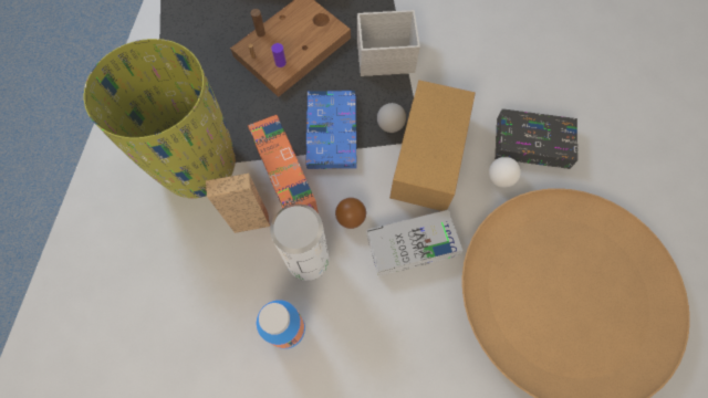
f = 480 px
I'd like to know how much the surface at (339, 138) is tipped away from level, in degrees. 0°.
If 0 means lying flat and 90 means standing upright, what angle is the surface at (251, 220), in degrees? 90°.
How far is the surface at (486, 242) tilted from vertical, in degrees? 69°.
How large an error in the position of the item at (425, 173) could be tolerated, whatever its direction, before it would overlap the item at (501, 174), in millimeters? 42 millimetres.
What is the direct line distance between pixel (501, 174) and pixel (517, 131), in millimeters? 74 millimetres.
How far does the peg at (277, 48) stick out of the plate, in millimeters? 32 millimetres.
